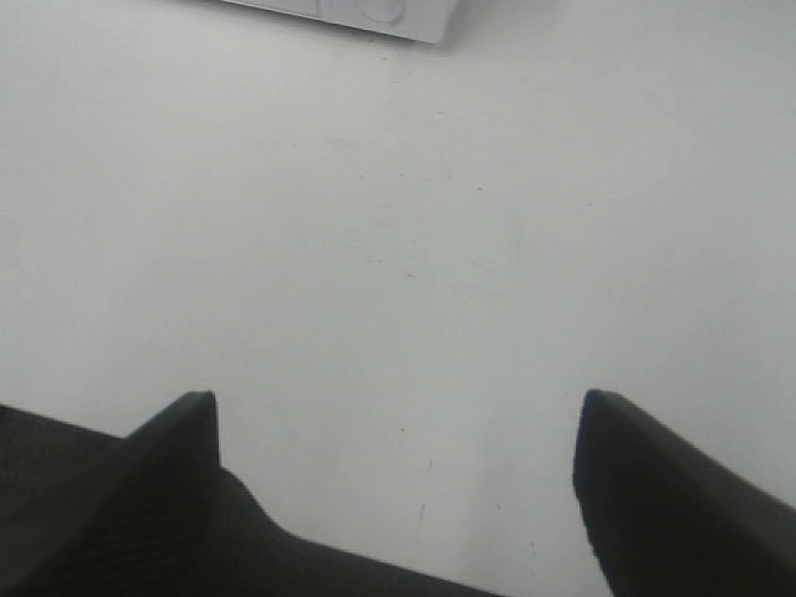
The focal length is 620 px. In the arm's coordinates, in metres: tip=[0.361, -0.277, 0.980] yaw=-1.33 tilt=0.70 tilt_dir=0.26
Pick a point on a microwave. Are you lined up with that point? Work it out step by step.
Microwave: pixel (416, 19)
Going straight down, the gripper lands at: (393, 472)
Offset right in the image ≈ 0.016 m
Offset up in the image ≈ 0.304 m
Image right, in the arm's axes = (cos(yaw), sin(yaw)) = (cos(-1.33), sin(-1.33)) = (0.238, -0.971)
Image up, in the arm's axes = (-sin(yaw), cos(yaw)) = (0.971, 0.238)
Move = offset right × image right + offset up × image up = 0.016 × (0.238, -0.971) + 0.304 × (0.971, 0.238) = (0.299, 0.057) m
Target = tip + move = (0.361, -0.277) + (0.299, 0.057) = (0.660, -0.220) m
Distance to move = √(0.299² + 0.057²) = 0.304 m
Lined up (within 0.02 m)? 0.304 ≥ 0.02, so no
